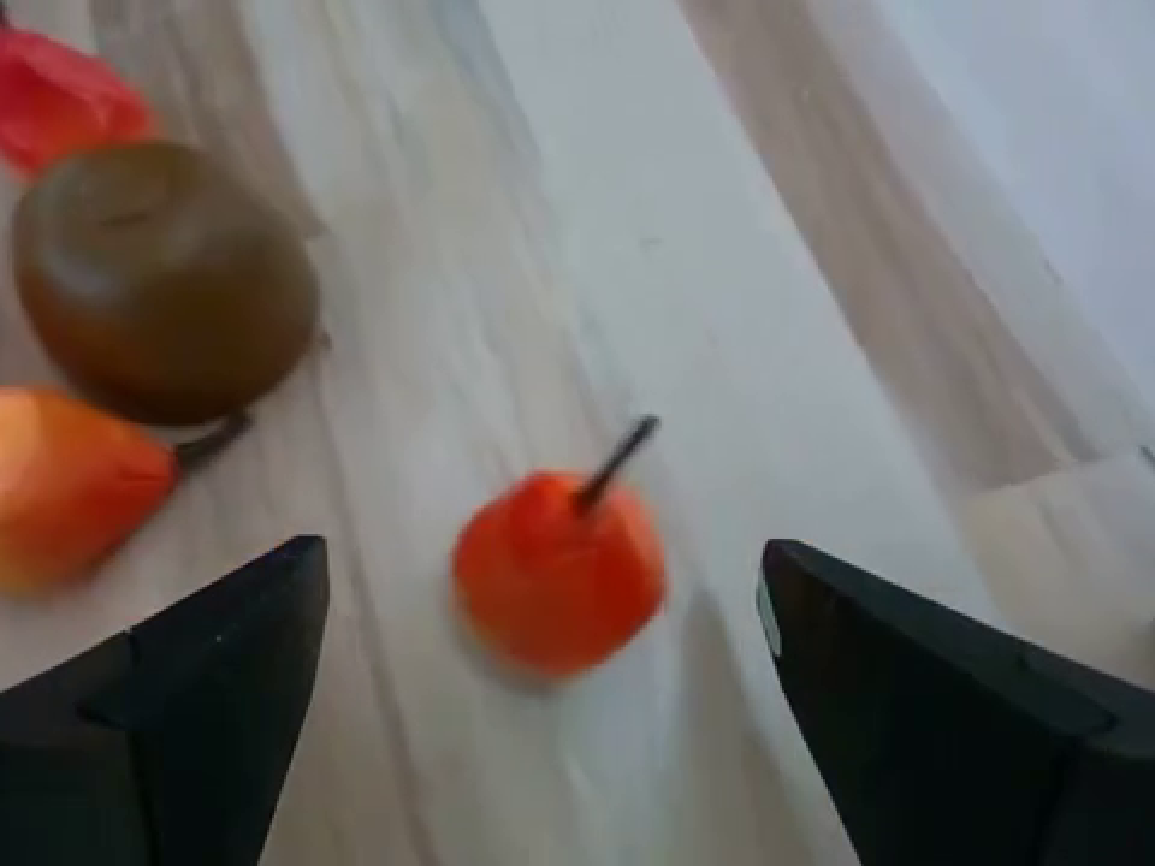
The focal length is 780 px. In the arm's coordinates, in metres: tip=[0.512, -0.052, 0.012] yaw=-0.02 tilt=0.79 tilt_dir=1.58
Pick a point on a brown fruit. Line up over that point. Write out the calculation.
Brown fruit: at (160, 277)
Where the gripper would land: (548, 567)
Error right in the picture ~ -0.059 m
Error up in the picture ~ 0.045 m
Picture right, in the arm's axes = (cos(yaw), sin(yaw)) = (cos(-0.02), sin(-0.02)) = (1.000, -0.020)
Picture up, in the arm's axes = (-sin(yaw), cos(yaw)) = (0.020, 1.000)
Move = error right * picture right + error up * picture up = -0.059 * (1.000, -0.020) + 0.045 * (0.020, 1.000) = (-0.058, 0.046) m
New position = tip + move = (0.512, -0.052) + (-0.058, 0.046) = (0.454, -0.006) m
Distance to move = sqrt((-0.058)**2 + 0.046**2) = 0.074 m
Lined up already (within 0.02 m)? 0.074 >= 0.02, so no
